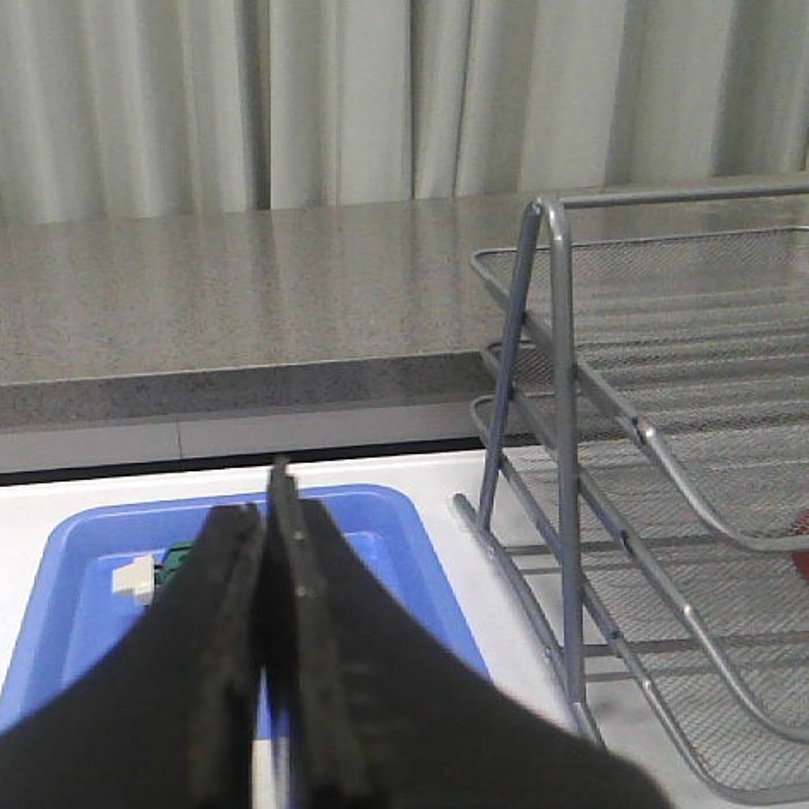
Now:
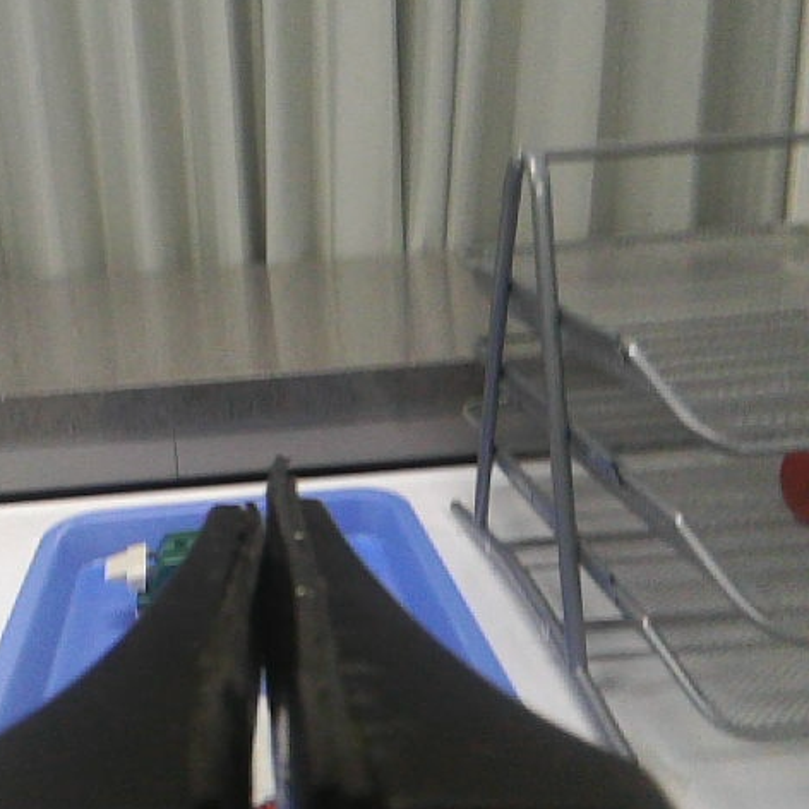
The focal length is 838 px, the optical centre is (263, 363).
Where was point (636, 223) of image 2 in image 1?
[651, 172]
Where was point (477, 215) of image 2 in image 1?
[488, 163]
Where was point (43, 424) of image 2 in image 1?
[46, 409]
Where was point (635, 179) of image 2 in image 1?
[652, 133]
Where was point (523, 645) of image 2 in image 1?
[522, 664]
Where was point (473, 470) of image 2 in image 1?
[477, 457]
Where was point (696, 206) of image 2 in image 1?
[714, 156]
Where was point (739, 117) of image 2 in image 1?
[764, 63]
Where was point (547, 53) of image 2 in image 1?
out of view
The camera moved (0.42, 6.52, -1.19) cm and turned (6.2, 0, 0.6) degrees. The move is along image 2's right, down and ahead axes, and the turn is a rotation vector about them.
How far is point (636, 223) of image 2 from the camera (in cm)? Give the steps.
In image 1: (651, 172)
Lens distortion: small
Corrected for the turn = (651, 172) rotated by (-6.2, 0, -0.6) degrees = (642, 262)
Shift in y = 262 − 223 = 39 px
Pixels from centre = 262 − 363 = -101 px
Depth = (focal length × move down − pixels from centre × move ahead) / shift = (838 × 6.52 − (-101) × (-1.19)) / 39 = (5463.76 − 120.19) / 39 = 5343.57 / 39 = 137.0 cm
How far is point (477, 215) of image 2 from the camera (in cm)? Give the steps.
In image 1: (488, 163)
Lens distortion: small
Corrected for the turn = (488, 163) rotated by (-6.2, 0, -0.6) degrees = (482, 255)
Shift in y = 255 − 215 = 40 px
Pixels from centre = 255 − 363 = -108 px
Depth = (focal length × move down − pixels from centre × move ahead) / shift = (838 × 6.52 − (-108) × (-1.19)) / 40 = (5463.76 − 128.52) / 40 = 5335.24 / 40 = 133.4 cm
